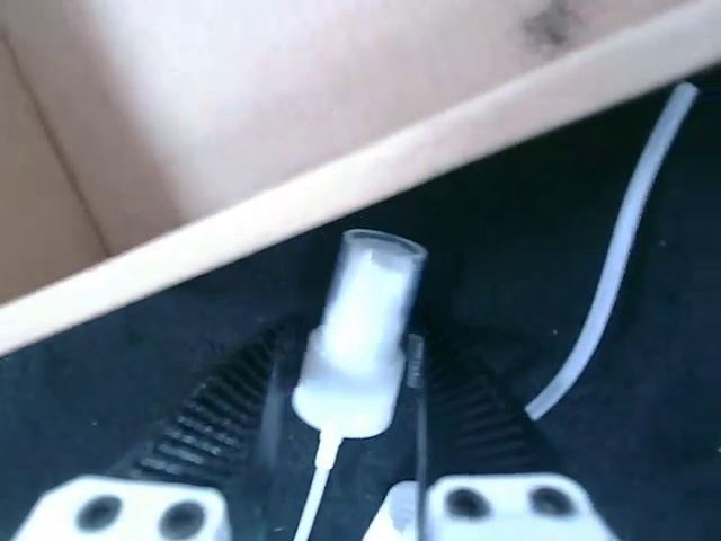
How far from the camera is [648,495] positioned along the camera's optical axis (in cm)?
12.1

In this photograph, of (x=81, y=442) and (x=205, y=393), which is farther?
(x=81, y=442)

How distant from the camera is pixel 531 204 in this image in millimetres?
109

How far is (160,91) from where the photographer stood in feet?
0.385

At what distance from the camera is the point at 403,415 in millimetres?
128

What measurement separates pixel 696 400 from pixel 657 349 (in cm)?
1.5

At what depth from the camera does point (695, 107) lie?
0.098 m

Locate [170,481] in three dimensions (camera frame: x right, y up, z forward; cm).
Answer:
(-3.0, -3.5, 8.3)

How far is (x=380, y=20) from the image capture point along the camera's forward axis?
10.4cm

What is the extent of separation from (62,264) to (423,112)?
0.274 feet

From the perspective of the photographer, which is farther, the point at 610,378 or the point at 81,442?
the point at 81,442

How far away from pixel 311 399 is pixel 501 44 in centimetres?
8.3

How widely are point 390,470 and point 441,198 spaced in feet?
0.237

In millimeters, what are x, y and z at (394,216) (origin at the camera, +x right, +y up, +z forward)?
(9, 11, 115)

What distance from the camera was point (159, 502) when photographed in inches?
3.02

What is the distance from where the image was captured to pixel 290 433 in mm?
136

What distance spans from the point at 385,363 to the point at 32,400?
0.385 feet

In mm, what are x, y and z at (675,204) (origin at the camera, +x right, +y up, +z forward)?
(65, 12, 103)

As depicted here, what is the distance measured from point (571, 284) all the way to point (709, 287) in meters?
0.027

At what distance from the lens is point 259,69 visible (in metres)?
0.111
